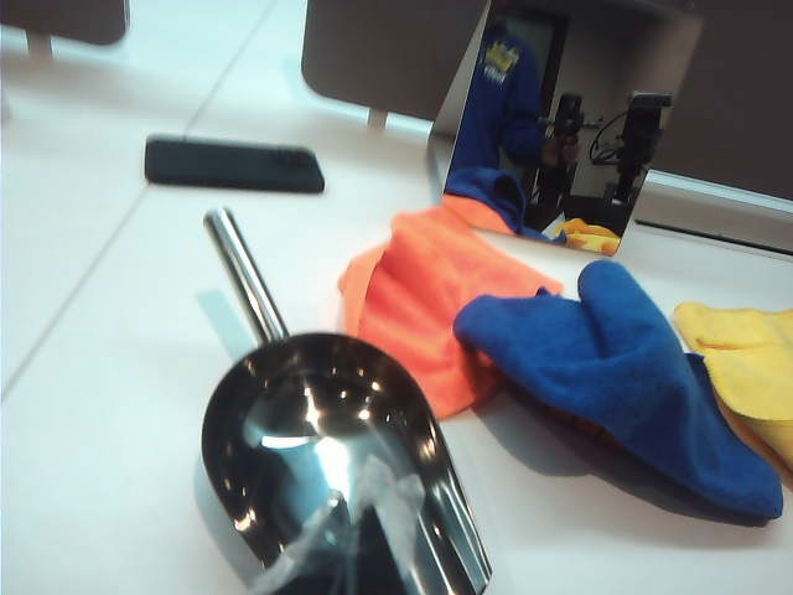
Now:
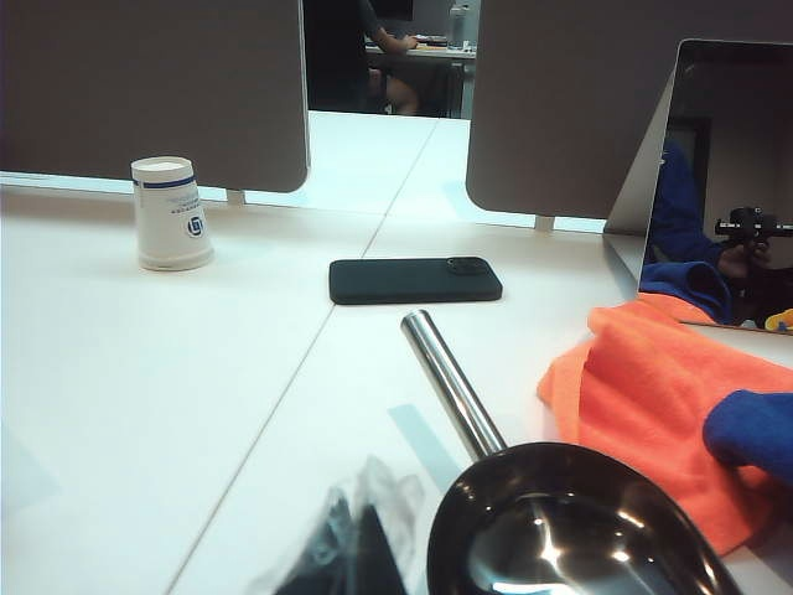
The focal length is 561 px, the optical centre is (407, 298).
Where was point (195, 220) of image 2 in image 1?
out of view
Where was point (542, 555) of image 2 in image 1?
[305, 417]
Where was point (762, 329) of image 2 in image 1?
[540, 238]
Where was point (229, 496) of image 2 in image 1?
[28, 370]
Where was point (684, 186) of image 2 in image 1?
[489, 107]
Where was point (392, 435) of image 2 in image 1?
[197, 318]
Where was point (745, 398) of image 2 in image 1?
[486, 301]
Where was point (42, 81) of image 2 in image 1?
out of view
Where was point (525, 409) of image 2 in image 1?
[323, 299]
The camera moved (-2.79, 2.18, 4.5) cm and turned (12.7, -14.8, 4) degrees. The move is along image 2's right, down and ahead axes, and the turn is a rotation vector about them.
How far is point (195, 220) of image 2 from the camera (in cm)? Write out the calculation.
In image 1: out of view, so can't triangulate
Estimated depth ≈ 56.1 cm
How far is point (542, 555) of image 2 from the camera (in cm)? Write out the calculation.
In image 1: (305, 417)
Lens distortion: small
With the camera's turn undone = (305, 417) rotated by (-12.7, 14.8, -4) degrees = (463, 556)
Parallax in x = 463 - 542 = -79 px
Pixels from centre = 463 - 407 = 56 px
Depth = (focal length × move right - pixels from centre × move ahead) / parallax = (561 × (-2.79) - 56 × 4.5) / (-79) = (-1565.19 - 252) / (-79) = -1817.19 / (-79) = 23.0 cm
